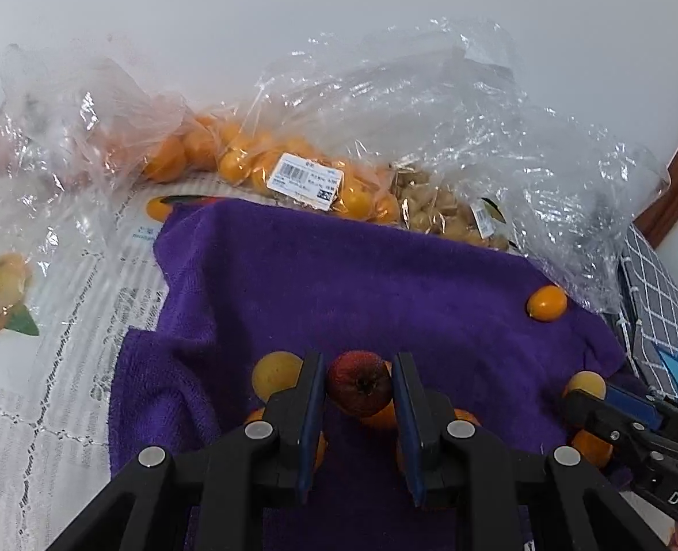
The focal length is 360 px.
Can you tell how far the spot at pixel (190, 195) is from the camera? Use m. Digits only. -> 0.269
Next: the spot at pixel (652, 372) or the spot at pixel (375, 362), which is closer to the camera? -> spot at pixel (375, 362)
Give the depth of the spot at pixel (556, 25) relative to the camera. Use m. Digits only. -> 0.281
